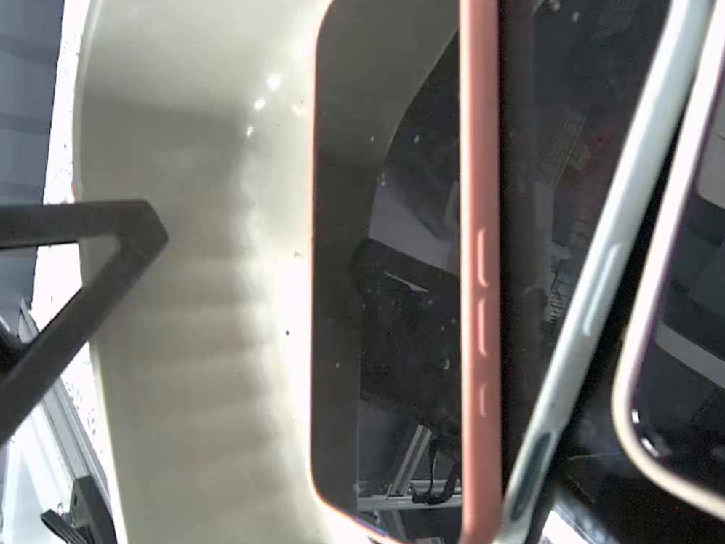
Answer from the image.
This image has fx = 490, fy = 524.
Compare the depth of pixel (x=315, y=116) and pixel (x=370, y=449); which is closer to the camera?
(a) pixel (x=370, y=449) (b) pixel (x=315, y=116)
a
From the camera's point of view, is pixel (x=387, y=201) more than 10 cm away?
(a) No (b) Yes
b
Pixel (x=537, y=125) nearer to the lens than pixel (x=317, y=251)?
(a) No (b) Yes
b
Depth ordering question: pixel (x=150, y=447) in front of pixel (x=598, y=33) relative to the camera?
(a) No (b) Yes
a
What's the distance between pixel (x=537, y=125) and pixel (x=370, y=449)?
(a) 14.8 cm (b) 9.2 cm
b
